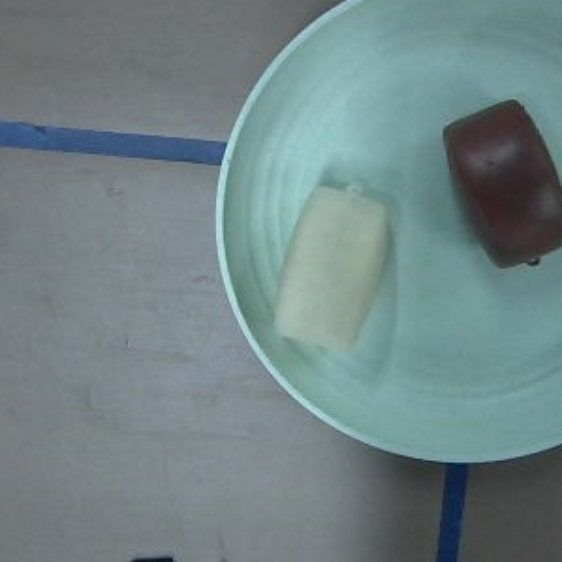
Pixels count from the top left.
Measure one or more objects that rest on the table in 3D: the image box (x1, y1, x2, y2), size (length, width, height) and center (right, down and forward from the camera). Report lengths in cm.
- yellow object: [274, 186, 389, 350]; [5.8, 3.8, 4.0]; [2.2, -0.8, 35.0] cm

